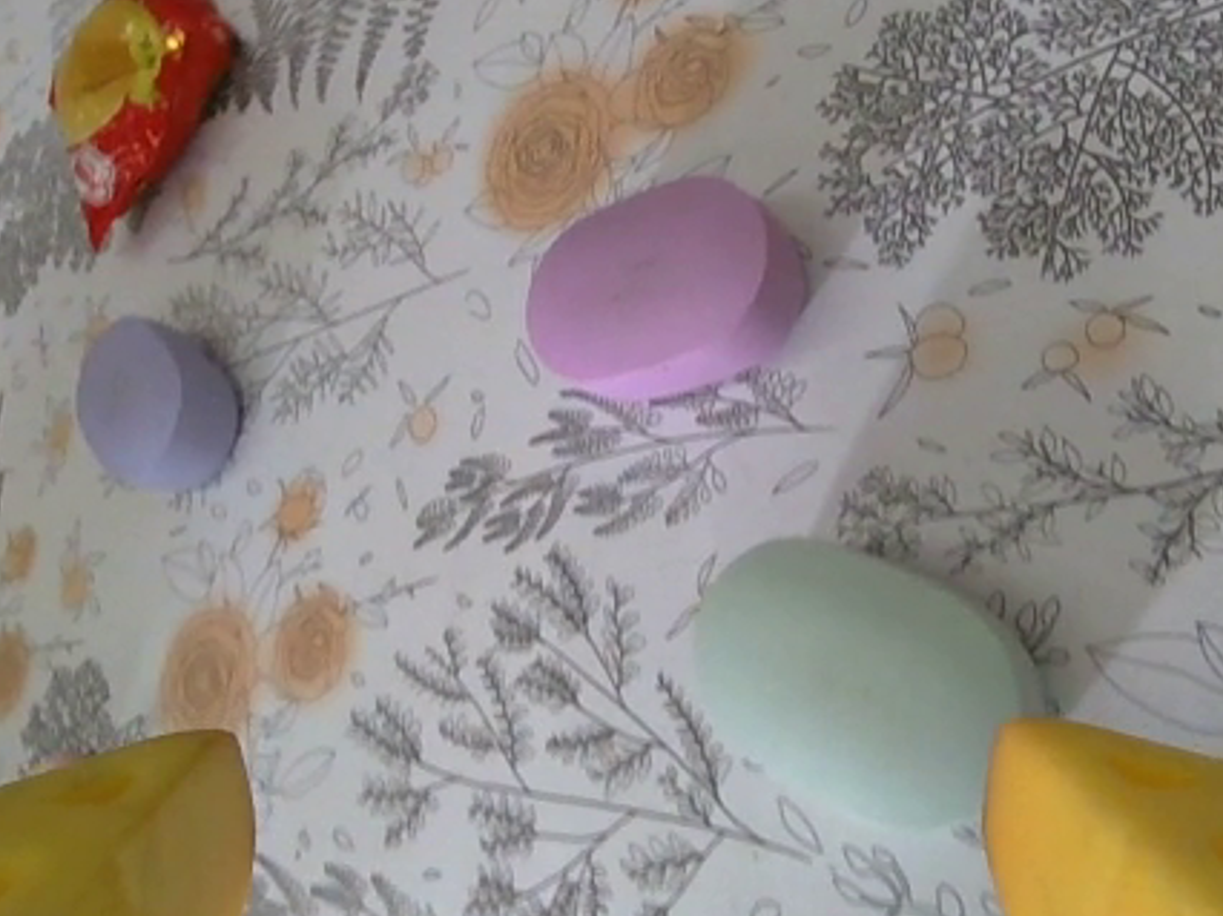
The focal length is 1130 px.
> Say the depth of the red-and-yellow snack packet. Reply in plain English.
Estimated at 0.380 m.
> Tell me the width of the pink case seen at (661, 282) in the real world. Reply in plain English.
About 0.061 m across.
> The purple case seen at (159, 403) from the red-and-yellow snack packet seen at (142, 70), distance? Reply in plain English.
Looks like 0.132 m.
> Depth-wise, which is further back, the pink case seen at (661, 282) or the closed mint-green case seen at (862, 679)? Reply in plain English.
The pink case lies farther out.
